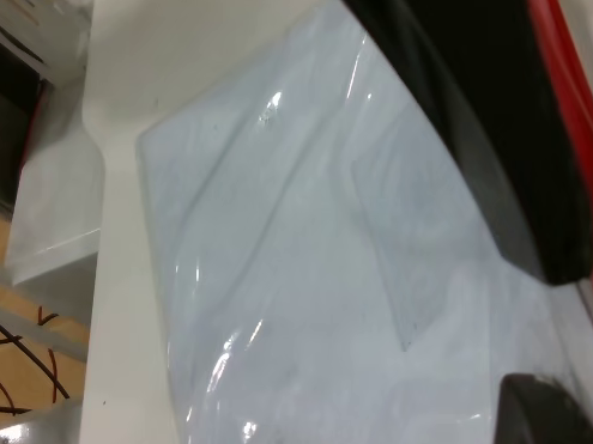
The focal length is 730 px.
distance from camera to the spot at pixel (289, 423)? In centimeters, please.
about 27.0 centimetres
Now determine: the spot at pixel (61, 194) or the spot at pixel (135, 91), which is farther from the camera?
the spot at pixel (61, 194)
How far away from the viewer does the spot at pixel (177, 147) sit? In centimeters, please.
about 38.0 centimetres
